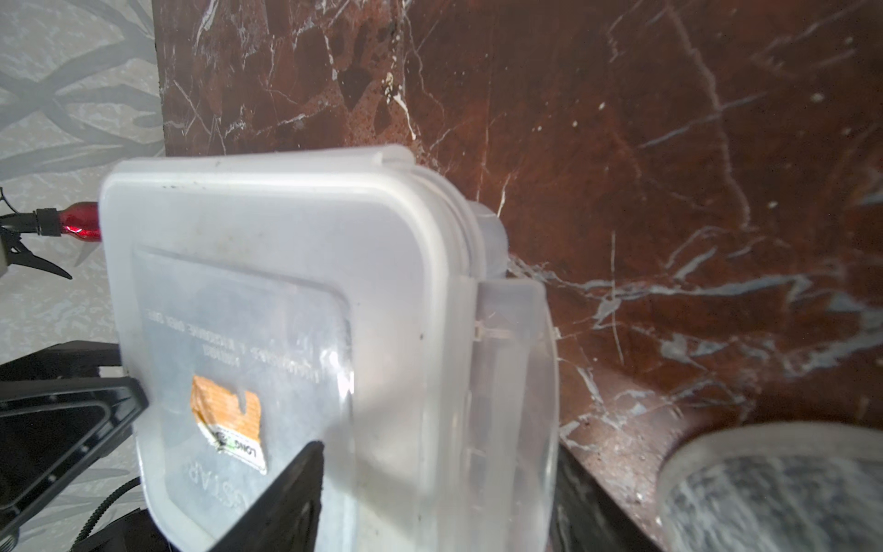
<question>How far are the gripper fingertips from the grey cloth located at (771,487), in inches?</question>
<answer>3.5 in</answer>
